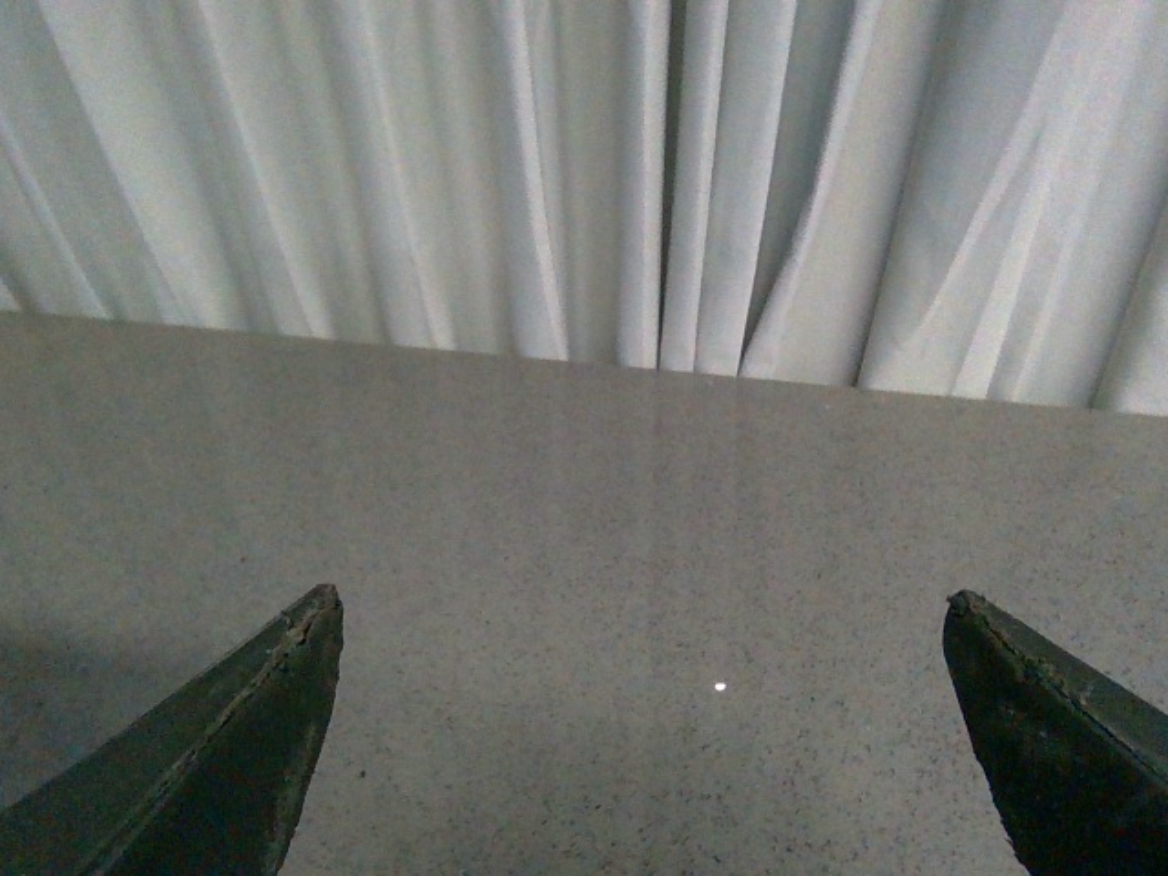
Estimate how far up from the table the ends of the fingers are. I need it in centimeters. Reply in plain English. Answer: The fingertips are 23 centimeters off the table.
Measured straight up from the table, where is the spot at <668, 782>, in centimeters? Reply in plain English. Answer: Relative to the table, the height of the spot at <668, 782> is 0 centimeters.
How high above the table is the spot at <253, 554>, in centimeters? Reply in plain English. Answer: Measured up from the table, the spot at <253, 554> is at 0 centimeters.
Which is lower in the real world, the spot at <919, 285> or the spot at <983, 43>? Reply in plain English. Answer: The one that's lower is the spot at <919, 285>.
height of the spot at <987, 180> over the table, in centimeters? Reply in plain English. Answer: Measured up from the table, the spot at <987, 180> is at 19 centimeters.
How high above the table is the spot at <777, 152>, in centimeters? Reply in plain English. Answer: Relative to the table, the height of the spot at <777, 152> is 20 centimeters.
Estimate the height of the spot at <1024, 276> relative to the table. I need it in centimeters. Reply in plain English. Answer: Measured up from the table, the spot at <1024, 276> is at 11 centimeters.
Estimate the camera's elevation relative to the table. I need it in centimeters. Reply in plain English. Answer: The lens's height over the table is 31 centimeters.
